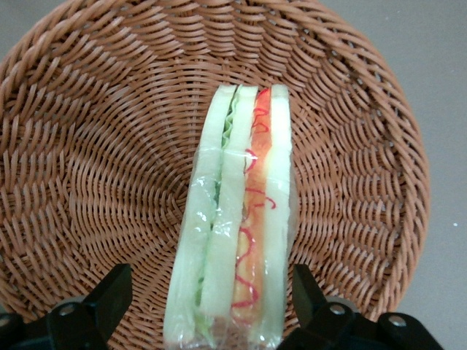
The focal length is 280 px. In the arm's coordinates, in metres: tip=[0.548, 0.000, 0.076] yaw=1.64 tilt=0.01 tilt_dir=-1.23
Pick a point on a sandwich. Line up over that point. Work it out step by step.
Sandwich: at (232, 227)
Where the gripper would land: (214, 269)
Error right in the image ≈ 0.011 m
Error up in the image ≈ 0.035 m
Image right, in the arm's axes = (cos(yaw), sin(yaw)) = (cos(1.64), sin(1.64)) = (-0.069, 0.998)
Image up, in the arm's axes = (-sin(yaw), cos(yaw)) = (-0.998, -0.069)
Move = error right × image right + error up × image up = 0.011 × (-0.069, 0.998) + 0.035 × (-0.998, -0.069) = (-0.036, 0.009) m
New position = tip + move = (0.548, 0.000) + (-0.036, 0.009) = (0.512, 0.009) m
Length of the move = √((-0.036)² + 0.009²) = 0.037 m
Lined up to begin with (within 0.02 m)? 0.037 ≥ 0.02, so no
